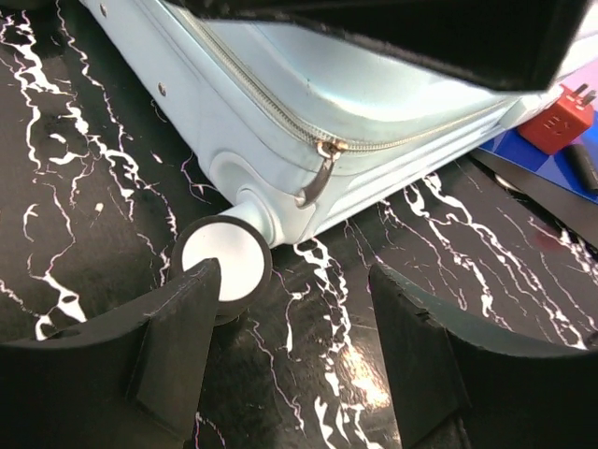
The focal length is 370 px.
Which of the spot at (174, 404) and the spot at (243, 192) is at the front, depth-wise?
Answer:
spot at (174, 404)
i need the depth for the spot at (320, 195)
[m] A rough figure will do. Leave out the unit.
Answer:
0.19
Looking at this photo, what's the depth of the spot at (468, 387)? [m] A rough figure will do. Leave out the unit.
Answer:
0.07
Which one is more in the foreground, the spot at (215, 40) or the spot at (515, 263)?
Answer:
spot at (215, 40)
